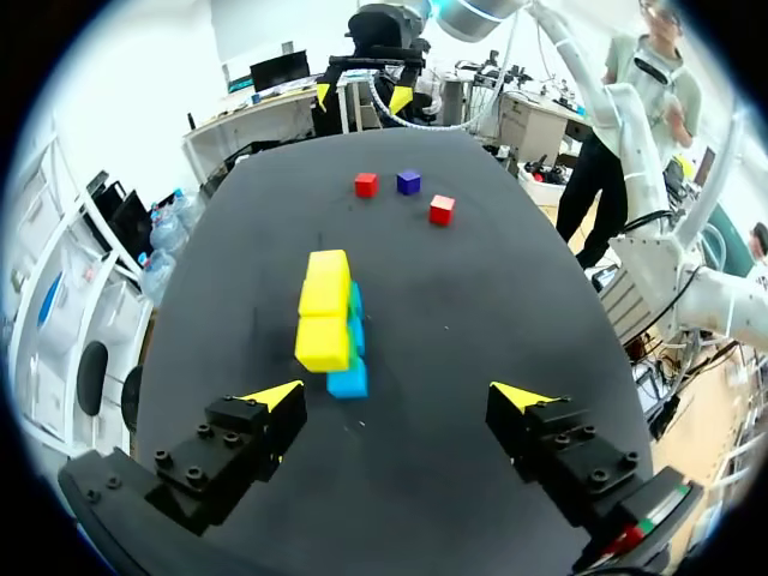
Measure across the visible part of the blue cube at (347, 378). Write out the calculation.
True size ~ 3.4 cm
Endpoints: (327, 380), (366, 377)
Size in pixels = sqrt((366 - 327)**2 + (380 - 377)**2) = 39 px
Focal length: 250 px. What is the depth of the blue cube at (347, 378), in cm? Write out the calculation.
Distance = focal length * true size / size in pixels = 250 * 3.4 / 39 = 21.8 cm
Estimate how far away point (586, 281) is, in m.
0.30
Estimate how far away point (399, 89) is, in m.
0.23
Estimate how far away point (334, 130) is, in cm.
198.5
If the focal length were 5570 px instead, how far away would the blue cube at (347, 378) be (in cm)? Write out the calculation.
Distance = focal length * true size / size in pixels = 5570 * 3.4 / 39 = 485.6 cm
